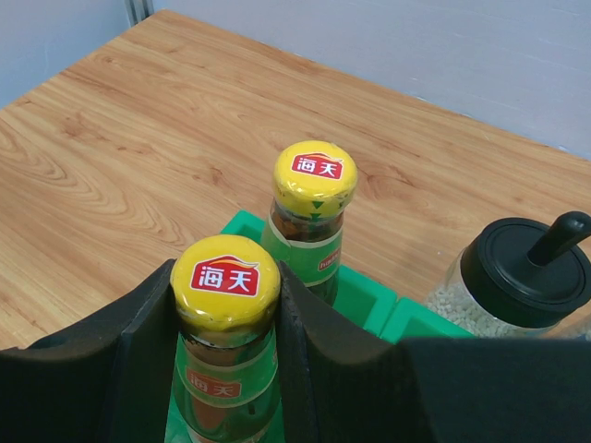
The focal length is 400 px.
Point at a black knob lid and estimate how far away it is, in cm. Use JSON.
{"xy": [572, 228], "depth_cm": 19.2}
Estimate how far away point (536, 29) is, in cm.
37.1
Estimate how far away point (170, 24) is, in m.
0.598
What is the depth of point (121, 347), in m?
0.079
